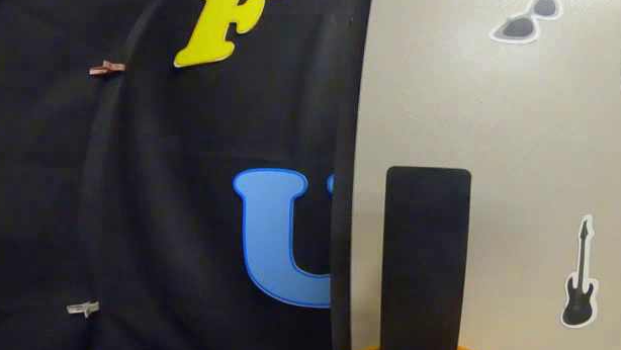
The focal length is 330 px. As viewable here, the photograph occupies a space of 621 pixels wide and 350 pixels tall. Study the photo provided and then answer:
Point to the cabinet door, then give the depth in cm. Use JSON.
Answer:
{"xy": [571, 162], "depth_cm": 11.6}

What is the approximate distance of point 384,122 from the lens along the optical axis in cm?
15.1

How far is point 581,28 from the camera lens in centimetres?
11.8

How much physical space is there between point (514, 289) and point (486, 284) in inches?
0.56

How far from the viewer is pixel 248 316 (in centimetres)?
66.9

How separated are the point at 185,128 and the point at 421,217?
0.74 metres

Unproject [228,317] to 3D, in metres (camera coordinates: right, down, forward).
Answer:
(-0.216, 0.360, 0.682)

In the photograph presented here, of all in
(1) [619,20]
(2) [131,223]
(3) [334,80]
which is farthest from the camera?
(2) [131,223]

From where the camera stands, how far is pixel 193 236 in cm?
71.5

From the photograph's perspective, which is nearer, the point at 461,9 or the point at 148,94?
the point at 461,9

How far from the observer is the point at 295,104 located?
669mm

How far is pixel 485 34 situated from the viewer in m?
0.14

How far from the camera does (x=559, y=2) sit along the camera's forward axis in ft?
0.41

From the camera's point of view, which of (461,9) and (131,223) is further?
(131,223)

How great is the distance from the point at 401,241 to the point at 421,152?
0.06 meters

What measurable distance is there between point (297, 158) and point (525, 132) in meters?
0.55

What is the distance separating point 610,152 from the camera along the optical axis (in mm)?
108

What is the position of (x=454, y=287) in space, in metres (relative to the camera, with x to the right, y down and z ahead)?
(0.048, 0.045, 0.098)
